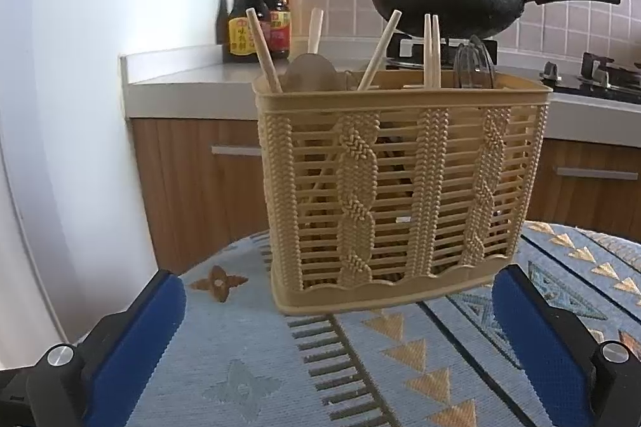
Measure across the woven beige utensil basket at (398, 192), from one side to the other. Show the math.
Physical size: about 16.0 cm
Opposite edges: (401, 70), (411, 301)
Size in pixels = sqrt((411 - 401)^2 + (301 - 70)^2) = 231 px
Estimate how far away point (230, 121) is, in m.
0.510
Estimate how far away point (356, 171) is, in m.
0.211
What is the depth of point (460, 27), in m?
0.635
